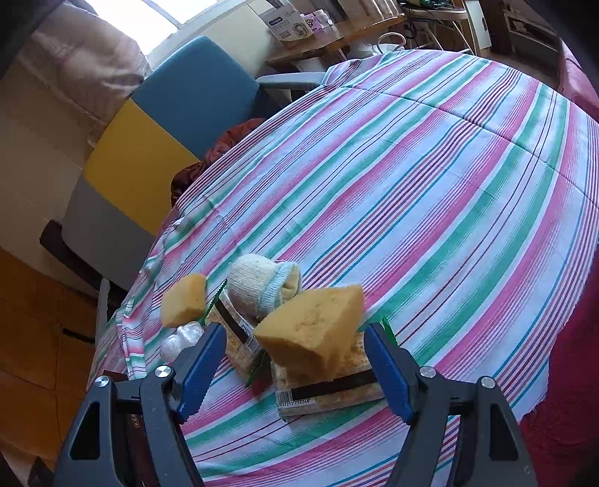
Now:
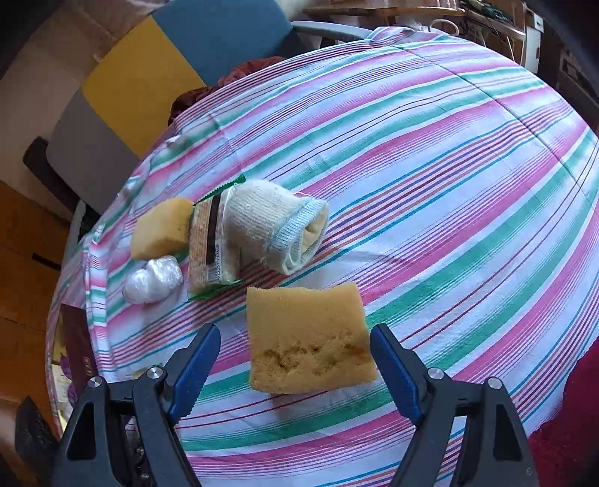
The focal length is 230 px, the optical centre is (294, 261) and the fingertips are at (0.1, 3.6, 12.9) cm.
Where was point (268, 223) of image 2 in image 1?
[254, 291]
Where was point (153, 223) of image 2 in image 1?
[176, 296]
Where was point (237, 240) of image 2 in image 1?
[239, 307]
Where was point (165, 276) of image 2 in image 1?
[192, 337]
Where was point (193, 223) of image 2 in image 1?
[208, 293]
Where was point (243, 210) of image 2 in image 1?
[237, 284]
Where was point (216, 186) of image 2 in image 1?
[221, 261]
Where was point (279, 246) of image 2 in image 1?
[265, 306]
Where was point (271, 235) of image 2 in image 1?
[258, 300]
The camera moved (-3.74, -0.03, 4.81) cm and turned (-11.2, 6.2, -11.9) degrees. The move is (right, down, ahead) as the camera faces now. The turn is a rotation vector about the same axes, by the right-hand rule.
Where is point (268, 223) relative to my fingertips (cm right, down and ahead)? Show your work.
Same point in image 1: (254, 291)
Lens distortion: small
With the camera's turn undone = (254, 291) rotated by (11.2, -6.2, 11.9) degrees = (227, 235)
Disparity in x = 227 - 268 = -41 px
Pixels from centre = 227 - 294 = -67 px
Depth = (focal length * move right - pixels from centre * move ahead) / disparity = (230 * (-3.74) - (-67) * 4.81) / (-41) = (-860.2 - (-322.27)) / (-41) = -537.93 / (-41) = 13.1 cm
Right of the camera = (x - centre x) * depth / focal length = (268 - 294) * 13.1 / 230 = -1.5 cm
Down from the camera = (y - centre y) * depth / focal length = (223 - 261) * 13.1 / 230 = -2.2 cm
From the fingertips = (right, down, depth) - fingertips = (-1.5, -2.2, 13.1) - (0.1, 3.6, 12.9) = (-1.6, -5.8, 0.2) cm
Between the fingers? no
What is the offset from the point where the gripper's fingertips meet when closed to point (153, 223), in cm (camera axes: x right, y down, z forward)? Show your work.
Same point in image 1: (176, 296)
Lens distortion: too large to triangulate
Depth ~ 20.4 cm
Right of the camera ~ -14.6 cm
Down from the camera ~ -3.9 cm
From the fingertips = (right, down, depth) - fingertips = (-14.6, -3.9, 20.4) - (0.1, 3.6, 12.9) = (-14.7, -7.5, 7.5) cm
Between the fingers? no
